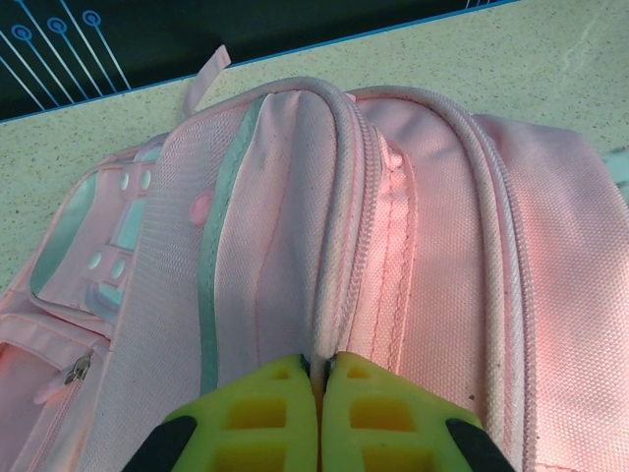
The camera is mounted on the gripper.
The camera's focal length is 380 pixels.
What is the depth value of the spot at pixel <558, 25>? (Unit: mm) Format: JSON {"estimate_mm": 537}
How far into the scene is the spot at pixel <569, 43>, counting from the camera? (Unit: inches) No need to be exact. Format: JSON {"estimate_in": 20}
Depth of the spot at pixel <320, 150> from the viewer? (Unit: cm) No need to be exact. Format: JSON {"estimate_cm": 11}
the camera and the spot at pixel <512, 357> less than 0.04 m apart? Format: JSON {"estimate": false}
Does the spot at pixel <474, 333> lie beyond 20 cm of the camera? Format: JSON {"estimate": false}
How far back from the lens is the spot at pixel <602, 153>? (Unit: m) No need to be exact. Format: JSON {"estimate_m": 0.43}
